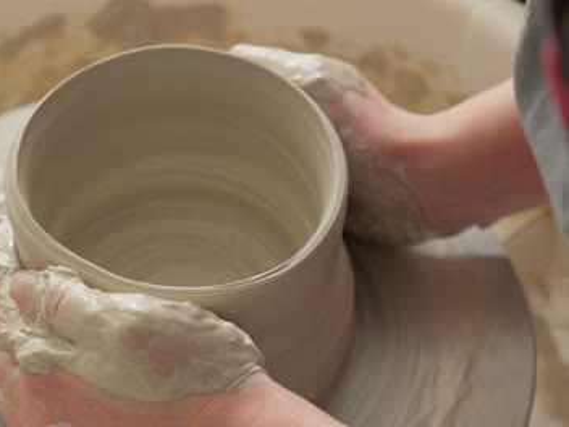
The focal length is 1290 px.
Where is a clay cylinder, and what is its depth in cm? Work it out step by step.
Pixel: (196, 198)
Edges: (41, 104), (351, 298)
Size in the image = sqrt((351 - 41)^2 + (298 - 104)^2) = 366 px
Real size ≈ 16.0 cm
Depth = focal length * real size / size in the image = 1290 * 16.0 / 366 = 56.4 cm
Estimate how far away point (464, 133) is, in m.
0.564
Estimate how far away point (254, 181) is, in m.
0.585
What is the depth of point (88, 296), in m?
0.469
